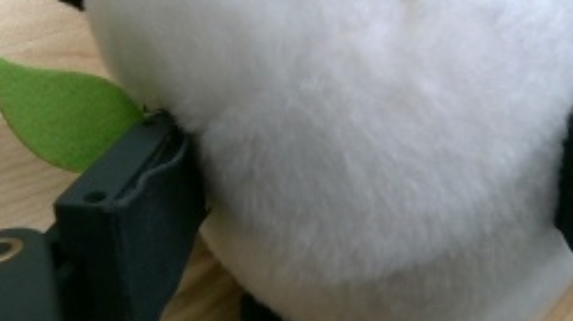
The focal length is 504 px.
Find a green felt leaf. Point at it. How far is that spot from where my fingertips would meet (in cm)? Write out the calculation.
Where the fingertips would meet: at (368, 164), depth ≈ 11.4 cm
Green felt leaf: at (61, 109), depth ≈ 10.6 cm
Forward = object depth - fingertip depth = 10.6 - 11.4 = -0.8 cm
Right of the fingertips ≈ -6.6 cm
Down from the fingertips ≈ -1.2 cm
Distance = √(forward² + right² + down²) = √((-0.8)² + (-6.6)² + (-1.2)²) = 6.8 cm
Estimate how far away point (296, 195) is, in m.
0.082
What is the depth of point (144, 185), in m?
0.071
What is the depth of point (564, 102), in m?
0.084
